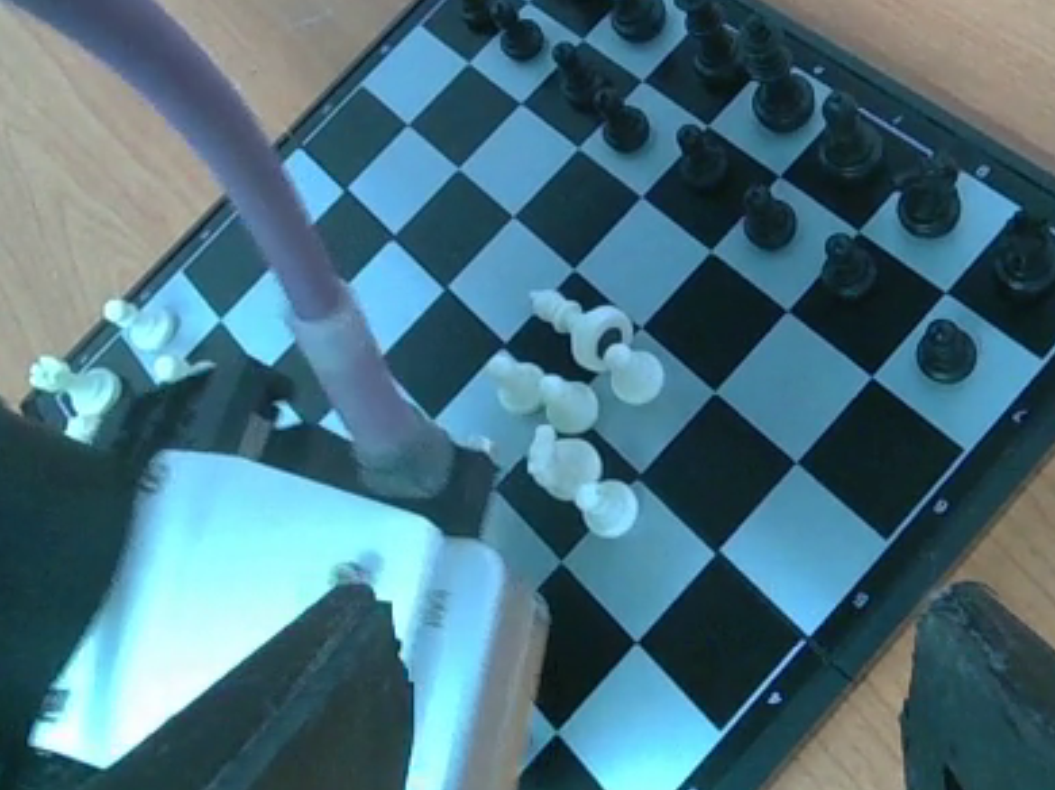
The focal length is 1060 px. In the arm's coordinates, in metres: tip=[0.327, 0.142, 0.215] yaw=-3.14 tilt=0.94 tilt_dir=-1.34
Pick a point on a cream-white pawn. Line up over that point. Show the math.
Cream-white pawn: at (637, 374)
Spot straight below the gripper: (887, 740)
Gap right in the picture ~ -0.061 m
Gap up in the picture ~ 0.096 m
Picture right, in the arm's axes = (cos(yaw), sin(yaw)) = (cos(-3.14), sin(-3.14)) = (-1.000, -0.002)
Picture up, in the arm's axes = (-sin(yaw), cos(yaw)) = (0.002, -1.000)
Move = gap right * picture right + gap up * picture up = -0.061 * (-1.000, -0.002) + 0.096 * (0.002, -1.000) = (0.061, -0.096) m
Goal = tip + move = (0.327, 0.142) + (0.061, -0.096) = (0.388, 0.046) m
Distance to move = sqrt(0.061**2 + (-0.096)**2) = 0.114 m
Already lined up (within 0.02 m)? 0.114 >= 0.02, so no
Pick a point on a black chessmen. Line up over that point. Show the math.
Black chessmen: at (783, 90)
Spot straight below the gripper: (887, 740)
Gap right in the picture ~ -0.013 m
Gap up in the picture ~ 0.181 m
Picture right, in the arm's axes = (cos(yaw), sin(yaw)) = (cos(-3.14), sin(-3.14)) = (-1.000, -0.002)
Picture up, in the arm's axes = (-sin(yaw), cos(yaw)) = (0.002, -1.000)
Move = gap right * picture right + gap up * picture up = -0.013 * (-1.000, -0.002) + 0.181 * (0.002, -1.000) = (0.013, -0.181) m
Goal = tip + move = (0.327, 0.142) + (0.013, -0.181) = (0.340, -0.039) m
Distance to move = sqrt(0.013**2 + (-0.181)**2) = 0.181 m
Already lined up (within 0.02 m)? 0.181 >= 0.02, so no
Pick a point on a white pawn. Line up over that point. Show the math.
White pawn: at (572, 404)
Spot straight below the gripper: (887, 740)
Gap right in the picture ~ -0.079 m
Gap up in the picture ~ 0.088 m
Picture right, in the arm's axes = (cos(yaw), sin(yaw)) = (cos(-3.14), sin(-3.14)) = (-1.000, -0.002)
Picture up, in the arm's axes = (-sin(yaw), cos(yaw)) = (0.002, -1.000)
Move = gap right * picture right + gap up * picture up = -0.079 * (-1.000, -0.002) + 0.088 * (0.002, -1.000) = (0.079, -0.088) m
Goal = tip + move = (0.327, 0.142) + (0.079, -0.088) = (0.406, 0.054) m
Distance to move = sqrt(0.079**2 + (-0.088)**2) = 0.118 m
Already lined up (within 0.02 m)? 0.118 >= 0.02, so no
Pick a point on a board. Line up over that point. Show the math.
Board: at (812, 477)
Spot straight below the gripper: (887, 740)
Gap right in the picture ~ -0.012 m
Gap up in the picture ~ 0.065 m
Picture right, in the arm's axes = (cos(yaw), sin(yaw)) = (cos(-3.14), sin(-3.14)) = (-1.000, -0.002)
Picture up, in the arm's axes = (-sin(yaw), cos(yaw)) = (0.002, -1.000)
Move = gap right * picture right + gap up * picture up = -0.012 * (-1.000, -0.002) + 0.065 * (0.002, -1.000) = (0.012, -0.065) m
Goal = tip + move = (0.327, 0.142) + (0.012, -0.065) = (0.339, 0.077) m
Distance to move = sqrt(0.012**2 + (-0.065)**2) = 0.066 m
Already lined up (within 0.02 m)? 0.066 >= 0.02, so no
